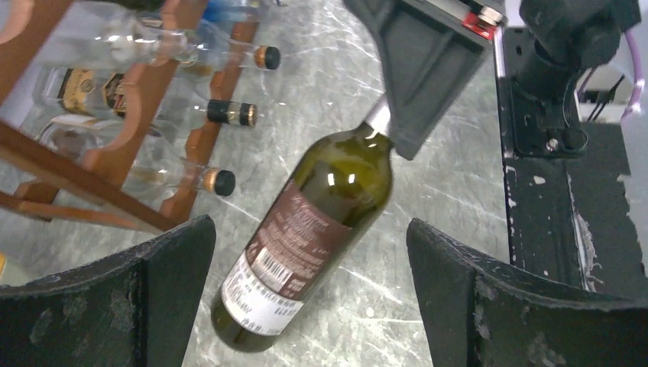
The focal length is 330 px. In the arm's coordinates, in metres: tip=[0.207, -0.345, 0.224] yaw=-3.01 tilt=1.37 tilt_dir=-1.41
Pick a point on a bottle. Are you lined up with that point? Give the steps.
Bottle: pixel (306, 237)
Where the gripper would land if lowered vertically: (349, 297)
Offset right in the image ≈ -0.017 m
Offset up in the image ≈ 0.018 m
Image right, in the arm's axes = (cos(yaw), sin(yaw)) = (cos(-3.01), sin(-3.01)) = (-0.991, -0.131)
Image up, in the arm's axes = (-sin(yaw), cos(yaw)) = (0.131, -0.991)
Move = offset right * image right + offset up * image up = -0.017 * (-0.991, -0.131) + 0.018 * (0.131, -0.991) = (0.019, -0.016) m
Target = tip + move = (0.207, -0.345) + (0.019, -0.016) = (0.226, -0.361) m
Length of the move = sqrt(0.019^2 + (-0.016)^2) = 0.025 m
Lined up (within 0.02 m)? 0.025 >= 0.02, so no
